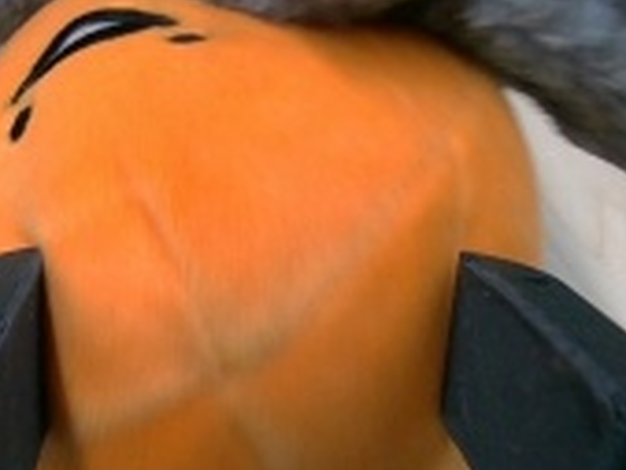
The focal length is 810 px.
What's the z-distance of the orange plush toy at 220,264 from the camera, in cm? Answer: ~8.8 cm
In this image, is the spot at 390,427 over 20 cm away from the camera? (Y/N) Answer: N
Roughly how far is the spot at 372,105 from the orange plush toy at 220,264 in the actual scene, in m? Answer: ~0.027 m
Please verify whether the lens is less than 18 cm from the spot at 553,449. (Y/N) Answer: Y
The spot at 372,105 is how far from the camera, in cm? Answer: ~9.9 cm
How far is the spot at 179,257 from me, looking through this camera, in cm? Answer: ~8.8 cm
